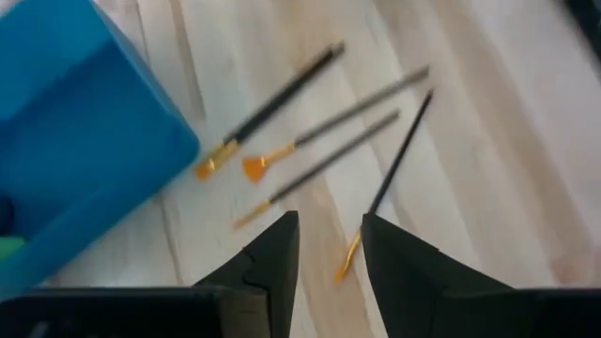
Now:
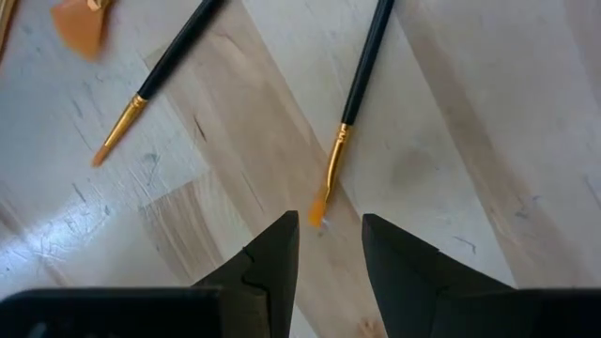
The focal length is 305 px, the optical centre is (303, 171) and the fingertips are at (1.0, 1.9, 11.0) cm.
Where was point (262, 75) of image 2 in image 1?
[327, 205]
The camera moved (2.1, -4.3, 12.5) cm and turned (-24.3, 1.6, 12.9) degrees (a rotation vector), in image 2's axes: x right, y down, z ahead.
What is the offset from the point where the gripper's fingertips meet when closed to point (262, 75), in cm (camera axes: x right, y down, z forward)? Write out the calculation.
Match in image 1: (327, 205)
Lens distortion: small
Without the rotation = (327, 205) rotated by (24.3, -1.6, -12.9) degrees = (311, 68)
Shift in x = 311 - 262 = 49 px
Pixels from centre = 311 - 303 = 8 px
Depth = (focal length * move right - pixels from centre * move ahead) / shift = (305 * 2.1 - 8 * 12.5) / 49 = (640.5 - 100) / 49 = 540.5 / 49 = 11.0 cm
Right of the camera = (x - centre x) * depth / focal length = (262 - 303) * 11.0 / 305 = -1.5 cm
Down from the camera = (y - centre y) * depth / focal length = (75 - 171) * 11.0 / 305 = -3.5 cm
Offset = (right, down, depth) - fingertips = (-1.5, -3.5, 11.0) - (1.0, 1.9, 11.0) = (-2.5, -5.4, 0.0) cm
Is that point where the fingertips would close? no
